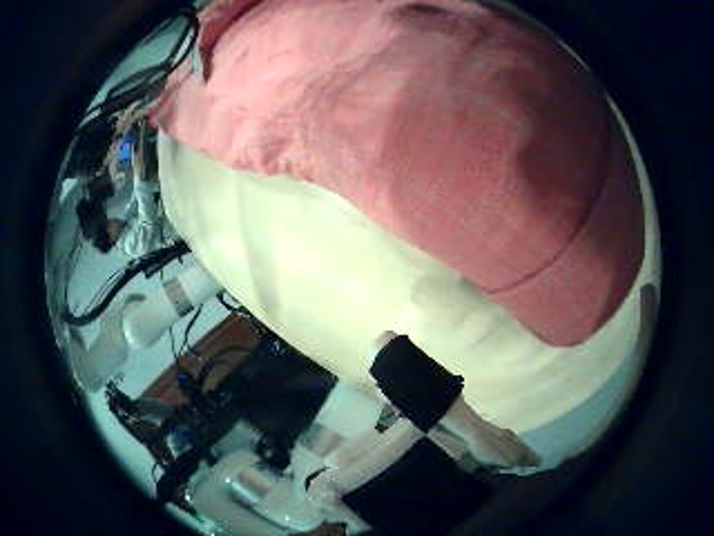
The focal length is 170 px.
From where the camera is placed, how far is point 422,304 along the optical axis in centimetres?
10.5

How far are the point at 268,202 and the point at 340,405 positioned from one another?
28.9 cm

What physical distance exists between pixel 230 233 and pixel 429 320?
23.3 centimetres

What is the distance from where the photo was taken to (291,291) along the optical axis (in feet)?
0.561

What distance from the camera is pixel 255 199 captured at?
0.435 feet

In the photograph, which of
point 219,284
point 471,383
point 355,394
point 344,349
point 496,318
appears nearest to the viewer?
point 496,318

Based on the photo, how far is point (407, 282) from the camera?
103mm

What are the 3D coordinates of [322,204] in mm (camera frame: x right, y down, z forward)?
(-19, -38, 104)

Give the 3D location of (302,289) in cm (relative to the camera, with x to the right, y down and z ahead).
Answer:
(-4.8, 2.5, 15.9)

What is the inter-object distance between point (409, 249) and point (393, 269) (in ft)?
0.056

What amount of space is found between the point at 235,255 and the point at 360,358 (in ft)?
0.683

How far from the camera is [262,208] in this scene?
0.438 ft

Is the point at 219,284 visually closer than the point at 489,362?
No

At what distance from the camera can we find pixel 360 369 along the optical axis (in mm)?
186

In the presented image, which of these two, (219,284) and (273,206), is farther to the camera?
(219,284)

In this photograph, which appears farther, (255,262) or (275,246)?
(255,262)

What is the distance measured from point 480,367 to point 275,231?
0.213m

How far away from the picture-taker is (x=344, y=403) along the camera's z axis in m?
0.214

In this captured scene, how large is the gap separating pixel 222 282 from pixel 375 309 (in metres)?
0.338

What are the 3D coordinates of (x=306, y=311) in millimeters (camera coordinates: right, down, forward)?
(-49, 52, 175)

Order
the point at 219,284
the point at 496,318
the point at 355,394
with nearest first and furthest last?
the point at 496,318 → the point at 355,394 → the point at 219,284

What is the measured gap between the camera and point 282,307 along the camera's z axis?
200 mm

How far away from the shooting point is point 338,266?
0.123 metres
